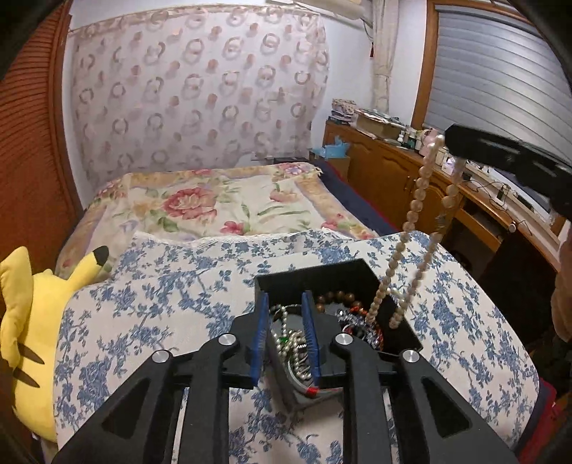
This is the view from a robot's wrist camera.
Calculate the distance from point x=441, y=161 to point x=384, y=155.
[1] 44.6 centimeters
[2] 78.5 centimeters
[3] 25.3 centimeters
[1]
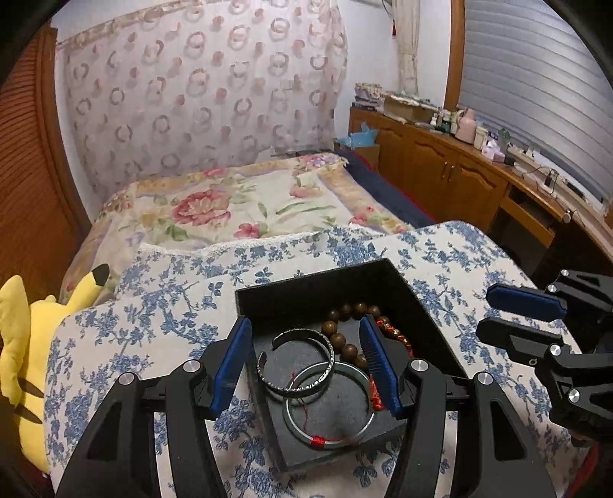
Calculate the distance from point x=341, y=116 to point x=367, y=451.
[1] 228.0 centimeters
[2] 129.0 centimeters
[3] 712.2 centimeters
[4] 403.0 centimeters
[1]
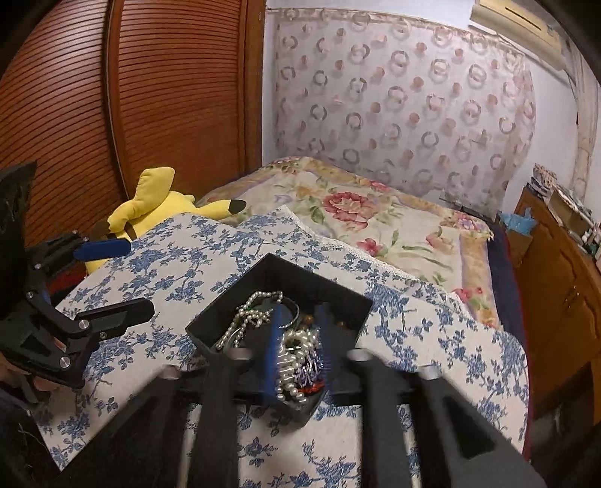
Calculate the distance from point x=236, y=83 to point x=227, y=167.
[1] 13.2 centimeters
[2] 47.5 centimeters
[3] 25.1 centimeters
[2]
